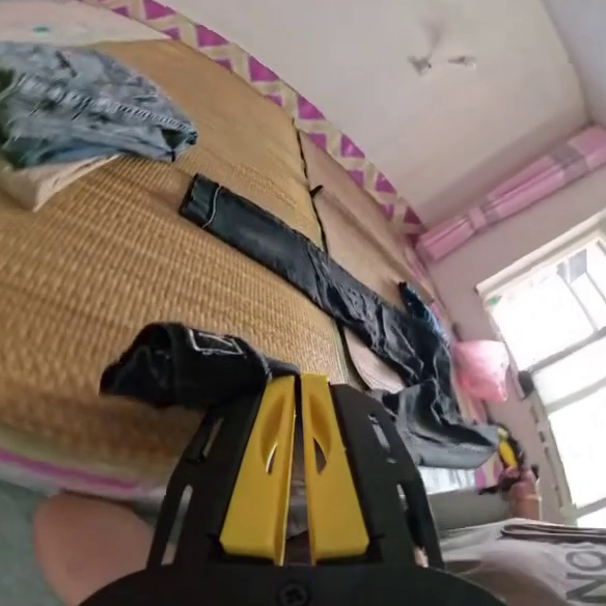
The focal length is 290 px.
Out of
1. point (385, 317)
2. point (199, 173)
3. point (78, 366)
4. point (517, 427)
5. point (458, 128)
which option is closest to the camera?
point (78, 366)

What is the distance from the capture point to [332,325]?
630 mm

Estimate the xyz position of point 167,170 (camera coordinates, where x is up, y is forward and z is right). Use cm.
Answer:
(26.2, 50.7, -25.1)

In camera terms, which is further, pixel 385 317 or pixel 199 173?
pixel 385 317

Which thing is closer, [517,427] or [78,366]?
[78,366]

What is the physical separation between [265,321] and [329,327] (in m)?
0.20

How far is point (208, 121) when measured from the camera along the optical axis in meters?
0.80

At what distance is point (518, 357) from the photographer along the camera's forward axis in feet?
5.81

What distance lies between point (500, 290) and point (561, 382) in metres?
0.84

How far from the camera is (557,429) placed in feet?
4.50

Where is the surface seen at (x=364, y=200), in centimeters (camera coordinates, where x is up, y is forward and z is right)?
(73.3, 202.5, 42.8)

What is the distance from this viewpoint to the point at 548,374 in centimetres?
156.9

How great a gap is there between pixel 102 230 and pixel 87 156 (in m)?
0.14

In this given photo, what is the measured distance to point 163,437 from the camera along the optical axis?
23.8 centimetres

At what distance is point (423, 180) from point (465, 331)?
1.32m

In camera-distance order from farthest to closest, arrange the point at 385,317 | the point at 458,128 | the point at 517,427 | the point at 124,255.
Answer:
the point at 458,128
the point at 517,427
the point at 385,317
the point at 124,255

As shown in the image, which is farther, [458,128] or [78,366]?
[458,128]

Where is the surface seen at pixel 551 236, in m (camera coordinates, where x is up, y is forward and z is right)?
(0.640, 1.806, 1.911)

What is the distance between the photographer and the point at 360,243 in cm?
116.7

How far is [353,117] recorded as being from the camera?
1978 millimetres

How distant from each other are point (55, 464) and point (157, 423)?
10.5 centimetres

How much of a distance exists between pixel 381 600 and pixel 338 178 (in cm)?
193.6

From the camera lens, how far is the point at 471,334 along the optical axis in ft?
6.51
